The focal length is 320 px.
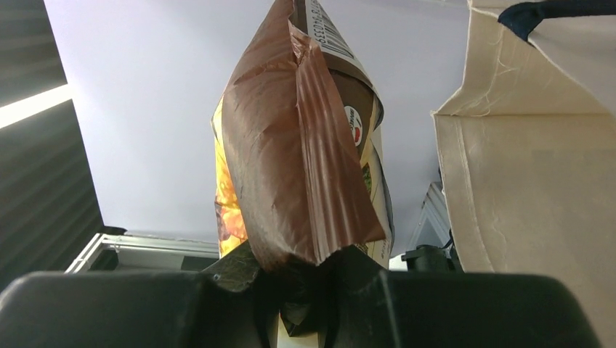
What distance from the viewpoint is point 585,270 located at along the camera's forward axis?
0.281 metres

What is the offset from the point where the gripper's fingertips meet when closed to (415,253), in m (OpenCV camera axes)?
(0.216, 0.137, 0.462)

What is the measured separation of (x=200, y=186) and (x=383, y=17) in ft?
2.007

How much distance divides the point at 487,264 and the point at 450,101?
6.38 inches

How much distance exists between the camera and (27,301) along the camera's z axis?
0.101 ft

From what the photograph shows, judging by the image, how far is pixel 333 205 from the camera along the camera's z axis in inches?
3.25

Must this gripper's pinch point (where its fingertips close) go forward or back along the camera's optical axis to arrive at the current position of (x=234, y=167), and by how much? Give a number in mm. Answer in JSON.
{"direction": "back", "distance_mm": 46}

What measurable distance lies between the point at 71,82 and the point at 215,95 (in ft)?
1.054

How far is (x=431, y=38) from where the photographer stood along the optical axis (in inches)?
26.28

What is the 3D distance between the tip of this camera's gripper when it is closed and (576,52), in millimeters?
202

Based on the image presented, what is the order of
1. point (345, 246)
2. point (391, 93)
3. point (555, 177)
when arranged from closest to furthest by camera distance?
point (345, 246), point (555, 177), point (391, 93)

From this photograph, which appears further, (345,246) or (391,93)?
(391,93)

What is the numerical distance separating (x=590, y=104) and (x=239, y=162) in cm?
40.5

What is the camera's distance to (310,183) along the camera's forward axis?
0.282ft

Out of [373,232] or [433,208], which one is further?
[433,208]

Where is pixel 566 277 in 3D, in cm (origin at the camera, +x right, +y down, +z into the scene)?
(23.4, 9.3, 27.9)

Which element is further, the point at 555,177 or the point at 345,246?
the point at 555,177

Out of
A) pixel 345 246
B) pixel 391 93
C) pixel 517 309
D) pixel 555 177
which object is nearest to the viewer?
pixel 517 309

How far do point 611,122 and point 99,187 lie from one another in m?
1.042

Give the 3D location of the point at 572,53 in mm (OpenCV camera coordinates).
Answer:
(166, -75, 193)

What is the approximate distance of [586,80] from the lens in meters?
0.169

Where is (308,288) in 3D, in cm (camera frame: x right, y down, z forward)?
(0.1, 3.1, 8.6)

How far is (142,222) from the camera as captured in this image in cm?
92.5

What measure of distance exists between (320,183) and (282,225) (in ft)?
0.049

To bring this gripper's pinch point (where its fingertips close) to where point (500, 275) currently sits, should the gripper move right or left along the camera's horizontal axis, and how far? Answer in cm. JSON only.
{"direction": "right", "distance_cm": 2.4}

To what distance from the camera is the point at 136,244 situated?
0.921 meters

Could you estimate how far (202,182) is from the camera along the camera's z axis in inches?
33.58
